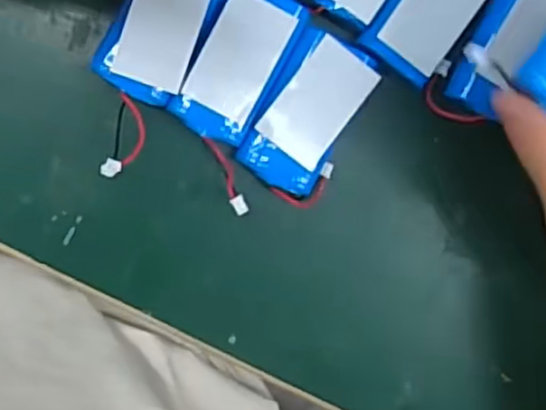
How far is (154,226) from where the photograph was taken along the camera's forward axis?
0.307 m

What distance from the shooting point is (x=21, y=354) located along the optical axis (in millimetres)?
344

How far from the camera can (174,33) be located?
280 millimetres

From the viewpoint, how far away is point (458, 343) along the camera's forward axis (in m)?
0.353

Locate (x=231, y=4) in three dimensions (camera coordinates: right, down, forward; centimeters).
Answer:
(-1.8, -8.4, 28.2)

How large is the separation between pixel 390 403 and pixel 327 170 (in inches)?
4.62

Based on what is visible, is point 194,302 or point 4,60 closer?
point 4,60

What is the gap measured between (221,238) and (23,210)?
0.090m

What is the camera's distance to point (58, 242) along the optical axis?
11.87 inches

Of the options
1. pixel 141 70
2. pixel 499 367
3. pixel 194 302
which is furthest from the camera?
pixel 499 367

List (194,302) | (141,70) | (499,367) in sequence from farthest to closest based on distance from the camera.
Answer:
1. (499,367)
2. (194,302)
3. (141,70)

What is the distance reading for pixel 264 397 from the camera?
456 mm

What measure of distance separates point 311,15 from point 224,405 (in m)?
0.251

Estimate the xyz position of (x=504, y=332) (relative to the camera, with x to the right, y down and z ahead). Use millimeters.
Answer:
(109, 60, 356)

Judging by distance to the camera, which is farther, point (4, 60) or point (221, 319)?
point (221, 319)

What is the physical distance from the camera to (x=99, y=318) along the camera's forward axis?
40.0 cm

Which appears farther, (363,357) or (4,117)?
(363,357)

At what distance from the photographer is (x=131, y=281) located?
1.007 feet

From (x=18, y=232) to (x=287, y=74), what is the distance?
0.138 m

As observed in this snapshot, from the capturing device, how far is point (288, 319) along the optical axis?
1.103 ft

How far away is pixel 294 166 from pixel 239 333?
8.5 centimetres

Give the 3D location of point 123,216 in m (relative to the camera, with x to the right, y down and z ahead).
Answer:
(-0.067, 0.005, 0.303)
